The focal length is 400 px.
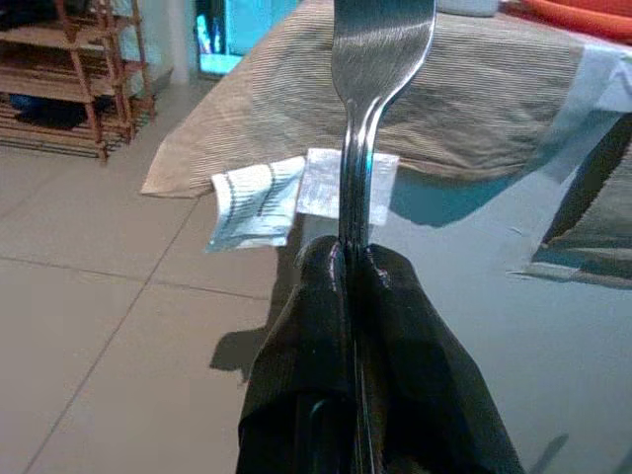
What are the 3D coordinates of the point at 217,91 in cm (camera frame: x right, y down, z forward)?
(-6.9, -10.0, 27.6)

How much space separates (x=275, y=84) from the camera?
27.4cm

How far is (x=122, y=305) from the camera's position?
3.379 ft

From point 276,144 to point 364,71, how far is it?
193mm

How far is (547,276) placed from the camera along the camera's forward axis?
0.40 m

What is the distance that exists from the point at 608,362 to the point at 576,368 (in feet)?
0.11

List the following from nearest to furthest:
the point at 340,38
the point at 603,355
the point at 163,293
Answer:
the point at 340,38 → the point at 603,355 → the point at 163,293

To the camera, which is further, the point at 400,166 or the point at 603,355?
the point at 603,355

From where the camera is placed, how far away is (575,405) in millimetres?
528

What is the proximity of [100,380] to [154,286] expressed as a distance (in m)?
0.28

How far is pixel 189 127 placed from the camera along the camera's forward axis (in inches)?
11.20

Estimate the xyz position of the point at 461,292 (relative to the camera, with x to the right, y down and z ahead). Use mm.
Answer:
(151, 58, 422)

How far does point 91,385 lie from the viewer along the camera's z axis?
0.86 metres

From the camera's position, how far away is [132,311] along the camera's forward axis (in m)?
1.02

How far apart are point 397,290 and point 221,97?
0.781 ft

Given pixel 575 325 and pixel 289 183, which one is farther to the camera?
pixel 575 325

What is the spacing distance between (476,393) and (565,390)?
1.846 ft

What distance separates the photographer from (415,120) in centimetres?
29.4

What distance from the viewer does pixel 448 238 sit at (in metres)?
0.38

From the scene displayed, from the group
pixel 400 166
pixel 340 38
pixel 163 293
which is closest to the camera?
pixel 340 38

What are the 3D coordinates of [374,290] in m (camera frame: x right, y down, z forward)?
(0.011, 0.010, 0.079)

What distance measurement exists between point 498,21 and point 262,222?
22.9cm

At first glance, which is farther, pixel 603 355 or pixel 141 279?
pixel 141 279
